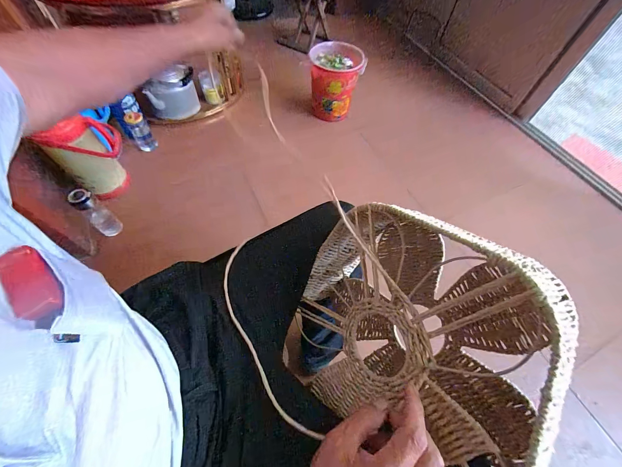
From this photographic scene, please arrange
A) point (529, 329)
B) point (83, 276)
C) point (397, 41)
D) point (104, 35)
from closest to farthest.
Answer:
1. point (83, 276)
2. point (529, 329)
3. point (104, 35)
4. point (397, 41)

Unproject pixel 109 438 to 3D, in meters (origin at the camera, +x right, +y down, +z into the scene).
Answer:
(-0.172, 0.176, 0.229)

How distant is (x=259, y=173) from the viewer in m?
1.421

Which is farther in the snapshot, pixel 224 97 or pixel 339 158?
pixel 339 158

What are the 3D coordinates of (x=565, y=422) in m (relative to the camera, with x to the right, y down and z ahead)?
(0.687, 0.509, 0.722)

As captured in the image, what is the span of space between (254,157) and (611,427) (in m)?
1.578

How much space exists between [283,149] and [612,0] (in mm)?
1388

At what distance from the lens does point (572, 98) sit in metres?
1.683

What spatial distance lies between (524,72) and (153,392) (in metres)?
1.829

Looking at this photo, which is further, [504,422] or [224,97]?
[224,97]

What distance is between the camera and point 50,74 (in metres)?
0.305

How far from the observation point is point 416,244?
42.8 centimetres

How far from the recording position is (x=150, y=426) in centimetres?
25.4

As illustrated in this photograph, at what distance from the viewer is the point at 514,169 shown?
1.371m

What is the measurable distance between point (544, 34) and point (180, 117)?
163.6 centimetres

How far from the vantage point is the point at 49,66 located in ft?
0.983

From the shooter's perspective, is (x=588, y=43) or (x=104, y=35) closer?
(x=104, y=35)

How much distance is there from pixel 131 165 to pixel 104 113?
0.217m

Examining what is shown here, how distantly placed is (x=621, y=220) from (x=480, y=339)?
1.218 meters

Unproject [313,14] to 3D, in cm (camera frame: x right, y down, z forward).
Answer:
(1.7, -128.6, 157.5)

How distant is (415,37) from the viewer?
1.574m

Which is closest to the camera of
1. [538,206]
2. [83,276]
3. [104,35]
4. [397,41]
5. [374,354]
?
[83,276]

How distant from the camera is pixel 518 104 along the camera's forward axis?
1.349m
